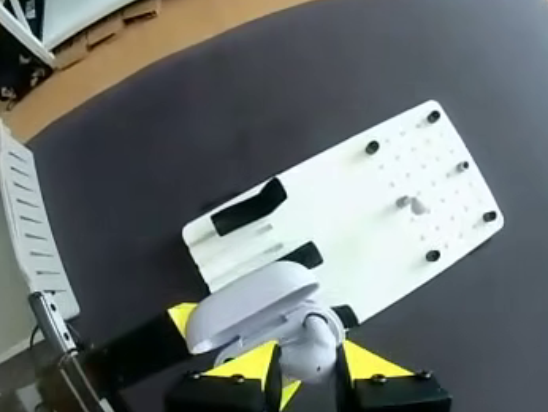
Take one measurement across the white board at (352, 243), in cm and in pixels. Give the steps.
Real size ≈ 15.8 cm
Opposite edges: (306, 161), (387, 306)
Apparent size = √((387 − 306)² + (306 − 161)²) = 166 px
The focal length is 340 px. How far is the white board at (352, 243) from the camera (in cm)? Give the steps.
Distance from the camera = focal length × real size / apparent size = 340 × 15.8 / 166 = 32.4 cm
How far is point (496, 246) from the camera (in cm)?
33.0
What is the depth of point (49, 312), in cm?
11.3
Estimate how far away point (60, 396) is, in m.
0.098
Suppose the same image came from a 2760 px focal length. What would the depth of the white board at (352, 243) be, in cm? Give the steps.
Distance from the camera = focal length × real size / apparent size = 2760 × 15.8 / 166 = 262.7 cm
